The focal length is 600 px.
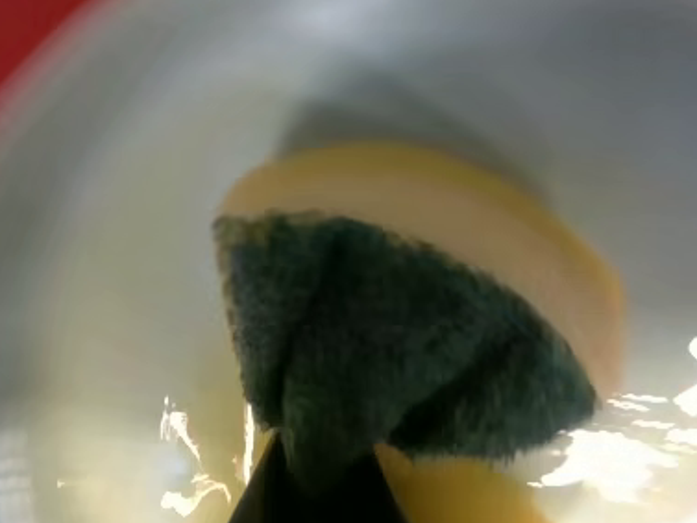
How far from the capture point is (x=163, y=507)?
0.11 metres

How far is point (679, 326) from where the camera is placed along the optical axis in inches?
4.02

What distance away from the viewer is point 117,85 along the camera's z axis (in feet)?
0.28

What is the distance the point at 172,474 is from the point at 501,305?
65mm

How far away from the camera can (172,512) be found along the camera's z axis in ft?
0.36

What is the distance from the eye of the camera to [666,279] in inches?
3.93

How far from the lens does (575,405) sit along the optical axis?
104mm

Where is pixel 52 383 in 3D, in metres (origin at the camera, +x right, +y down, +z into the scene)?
(-0.050, 0.021, 0.101)

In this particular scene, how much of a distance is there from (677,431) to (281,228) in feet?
0.26

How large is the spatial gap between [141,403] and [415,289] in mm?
52

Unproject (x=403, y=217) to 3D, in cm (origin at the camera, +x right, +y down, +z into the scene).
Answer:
(0.8, -0.7, 9.1)

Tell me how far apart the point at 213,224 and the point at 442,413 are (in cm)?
4.8

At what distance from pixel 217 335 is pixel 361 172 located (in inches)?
1.43

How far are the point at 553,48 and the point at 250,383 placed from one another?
69mm

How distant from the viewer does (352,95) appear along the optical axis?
0.287 feet

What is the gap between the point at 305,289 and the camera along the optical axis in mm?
93

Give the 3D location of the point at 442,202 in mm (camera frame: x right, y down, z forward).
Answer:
(14, -9, 92)

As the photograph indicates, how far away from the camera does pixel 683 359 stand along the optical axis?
0.10 metres
